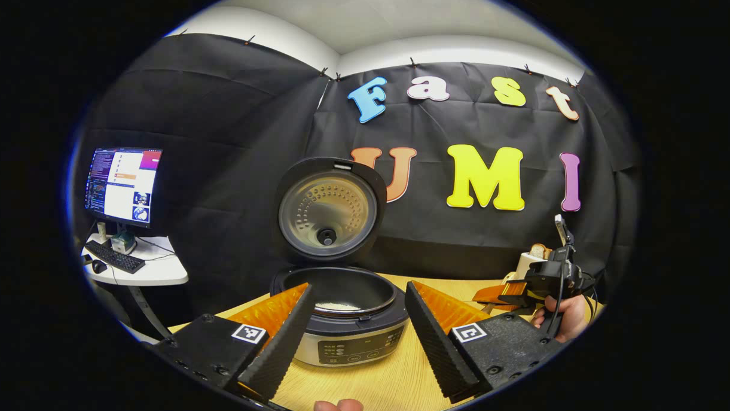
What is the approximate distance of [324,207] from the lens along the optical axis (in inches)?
13.67

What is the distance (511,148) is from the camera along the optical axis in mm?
573

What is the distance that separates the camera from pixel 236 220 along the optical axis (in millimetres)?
722

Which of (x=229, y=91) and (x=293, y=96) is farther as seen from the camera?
(x=293, y=96)

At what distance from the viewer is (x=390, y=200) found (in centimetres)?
79.6

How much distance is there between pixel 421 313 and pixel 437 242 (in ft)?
2.128

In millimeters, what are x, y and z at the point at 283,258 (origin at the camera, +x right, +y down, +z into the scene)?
(-155, 113, 324)

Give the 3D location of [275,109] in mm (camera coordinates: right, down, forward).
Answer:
(-469, -578, 804)

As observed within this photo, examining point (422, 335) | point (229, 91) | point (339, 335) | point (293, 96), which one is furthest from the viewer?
point (293, 96)

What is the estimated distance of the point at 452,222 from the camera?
67.7cm

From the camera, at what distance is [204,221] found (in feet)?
2.001

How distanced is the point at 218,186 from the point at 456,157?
3.364 feet

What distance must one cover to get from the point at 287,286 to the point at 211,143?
79.3 centimetres

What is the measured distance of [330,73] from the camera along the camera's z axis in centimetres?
102.2

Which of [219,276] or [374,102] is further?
[374,102]

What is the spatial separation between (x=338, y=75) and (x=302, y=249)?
133.2 cm

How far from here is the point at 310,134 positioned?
977mm

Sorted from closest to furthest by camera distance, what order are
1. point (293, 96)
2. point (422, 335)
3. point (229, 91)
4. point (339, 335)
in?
point (422, 335), point (339, 335), point (229, 91), point (293, 96)

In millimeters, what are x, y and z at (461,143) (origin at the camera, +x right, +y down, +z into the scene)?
(400, -290, 680)

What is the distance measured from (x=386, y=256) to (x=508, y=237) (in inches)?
20.25

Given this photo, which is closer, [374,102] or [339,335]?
[339,335]

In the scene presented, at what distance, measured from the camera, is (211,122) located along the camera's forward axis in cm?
56.2

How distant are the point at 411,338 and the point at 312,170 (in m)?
0.438
